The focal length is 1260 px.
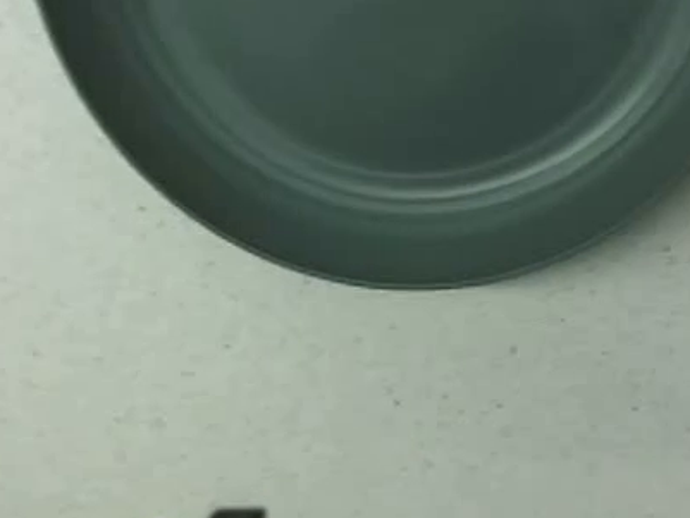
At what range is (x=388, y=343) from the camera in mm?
530

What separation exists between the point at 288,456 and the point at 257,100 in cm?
16.8

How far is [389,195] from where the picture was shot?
489 millimetres

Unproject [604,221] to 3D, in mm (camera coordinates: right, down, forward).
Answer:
(93, -13, 456)

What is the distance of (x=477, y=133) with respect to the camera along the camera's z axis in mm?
477

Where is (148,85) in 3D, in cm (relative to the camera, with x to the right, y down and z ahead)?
(-7.3, -6.4, 47.9)

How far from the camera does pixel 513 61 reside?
1.520 feet

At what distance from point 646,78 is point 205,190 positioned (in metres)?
0.17

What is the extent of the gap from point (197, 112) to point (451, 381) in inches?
6.09

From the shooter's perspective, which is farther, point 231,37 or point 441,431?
point 441,431

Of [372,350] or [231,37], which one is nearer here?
[231,37]

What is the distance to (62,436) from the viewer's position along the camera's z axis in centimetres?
58.0

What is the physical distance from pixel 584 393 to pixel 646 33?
15.5 centimetres

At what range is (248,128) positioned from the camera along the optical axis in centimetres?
48.9

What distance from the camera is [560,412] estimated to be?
531mm

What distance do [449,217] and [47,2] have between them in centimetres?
16.5

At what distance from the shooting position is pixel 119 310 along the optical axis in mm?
544

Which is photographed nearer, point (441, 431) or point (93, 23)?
point (93, 23)

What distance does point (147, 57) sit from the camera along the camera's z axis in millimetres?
478

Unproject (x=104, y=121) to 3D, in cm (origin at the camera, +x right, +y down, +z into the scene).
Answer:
(-8.8, -5.0, 46.9)

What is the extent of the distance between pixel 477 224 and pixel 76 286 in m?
0.18
